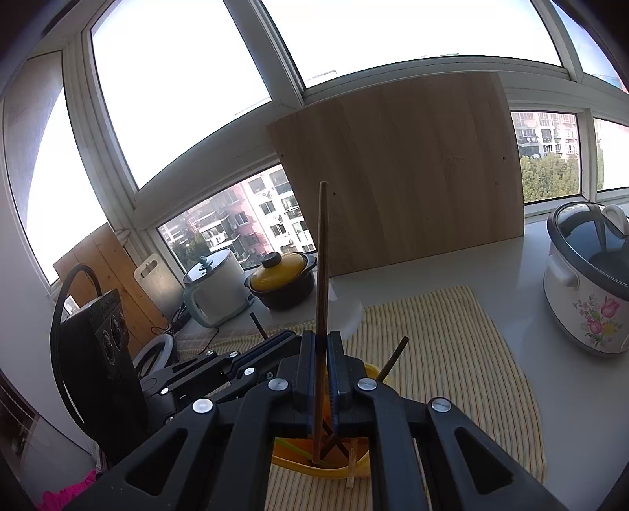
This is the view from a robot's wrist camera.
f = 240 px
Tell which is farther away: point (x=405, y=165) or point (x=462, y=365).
Farther: point (x=405, y=165)
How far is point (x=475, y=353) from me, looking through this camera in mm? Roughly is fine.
Somewhere near 297 millimeters.
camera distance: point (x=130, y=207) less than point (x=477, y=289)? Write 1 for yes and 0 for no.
0
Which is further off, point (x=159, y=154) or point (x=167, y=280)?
Looks like point (x=167, y=280).
